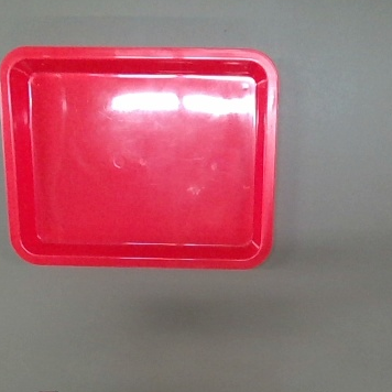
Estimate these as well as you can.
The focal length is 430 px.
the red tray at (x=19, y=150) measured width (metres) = 0.332
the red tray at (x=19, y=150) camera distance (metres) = 0.527
